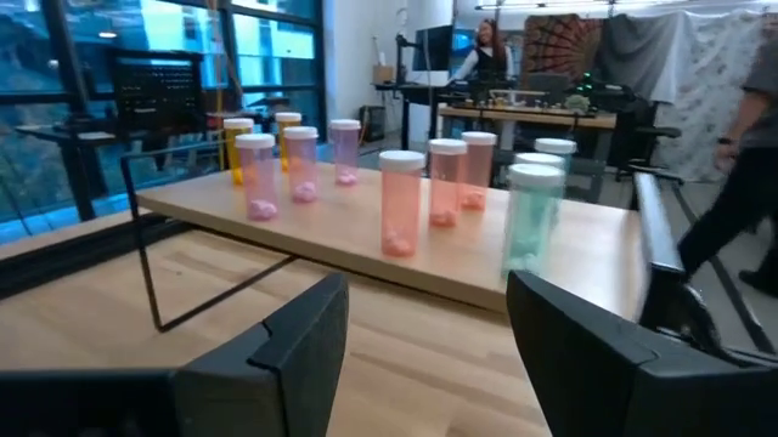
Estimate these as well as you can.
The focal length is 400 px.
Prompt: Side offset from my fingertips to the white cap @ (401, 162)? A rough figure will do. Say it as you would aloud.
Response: Eight millimetres left

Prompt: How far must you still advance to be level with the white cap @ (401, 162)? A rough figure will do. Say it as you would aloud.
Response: One hundred twenty-five millimetres

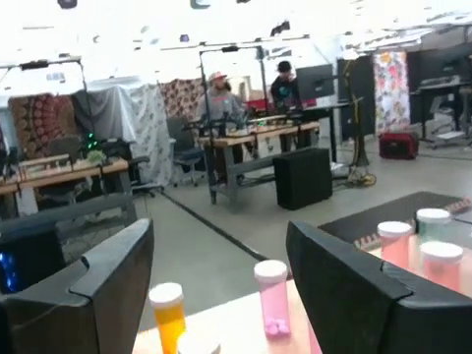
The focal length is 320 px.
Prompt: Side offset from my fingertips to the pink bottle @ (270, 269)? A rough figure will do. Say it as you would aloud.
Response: Forty-nine millimetres right

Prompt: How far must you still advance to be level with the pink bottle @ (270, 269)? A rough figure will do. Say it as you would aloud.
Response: One hundred twenty millimetres

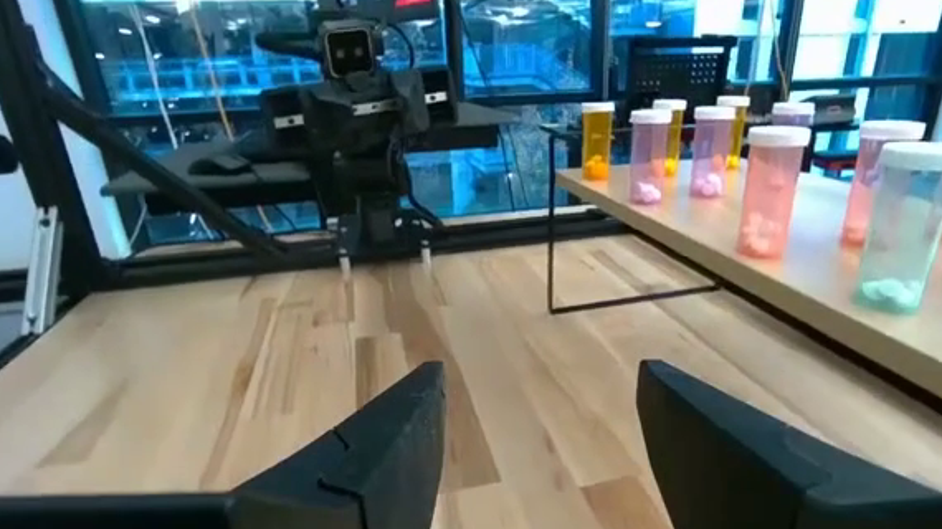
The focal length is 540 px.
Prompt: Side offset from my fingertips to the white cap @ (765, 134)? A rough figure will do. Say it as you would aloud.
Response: One hundred seventeen millimetres right

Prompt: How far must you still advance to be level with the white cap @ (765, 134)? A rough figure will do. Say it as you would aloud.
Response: One hundred sixty-nine millimetres

